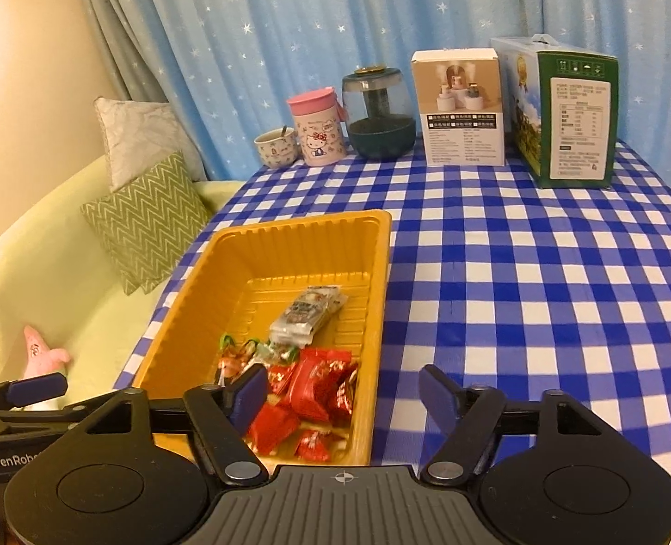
<question>Which is further into the scene, pixel 76,307 or pixel 563,296?</question>
<answer>Pixel 76,307 is the more distant one.</answer>
<question>What is the distance between the camera and pixel 516,415? A rough figure will do.</question>
<answer>About 8 centimetres.</answer>
<question>How much distance separates the camera from the grey packet at 309,314? A rough figure will do.</question>
<answer>32 centimetres or so.</answer>
<question>Distance of pixel 220,171 from the lens? A rough figure will do.</question>
<answer>133 centimetres, roughly.</answer>
<question>Given 50 centimetres, is pixel 393,366 nearer the camera than that?</question>
<answer>yes</answer>
<question>Could you estimate how far pixel 237,127 is from the camera? A rough figure will do.</question>
<answer>115 centimetres or so.</answer>
